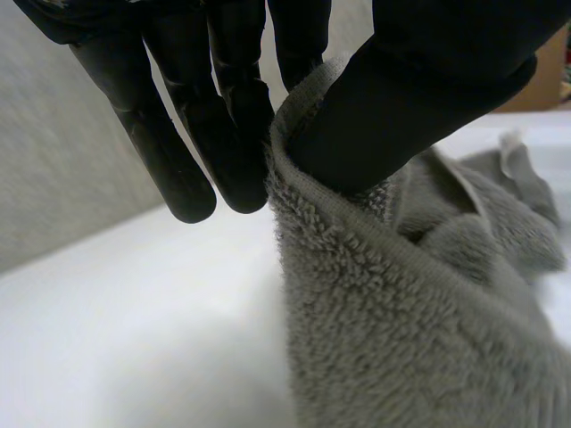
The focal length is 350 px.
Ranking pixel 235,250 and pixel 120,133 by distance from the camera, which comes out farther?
Pixel 120,133 is further.
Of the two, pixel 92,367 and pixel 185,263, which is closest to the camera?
The closer one is pixel 92,367.
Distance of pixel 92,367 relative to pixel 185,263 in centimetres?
Around 16.5 centimeters, point to point.
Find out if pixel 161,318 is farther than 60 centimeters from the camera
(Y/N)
N
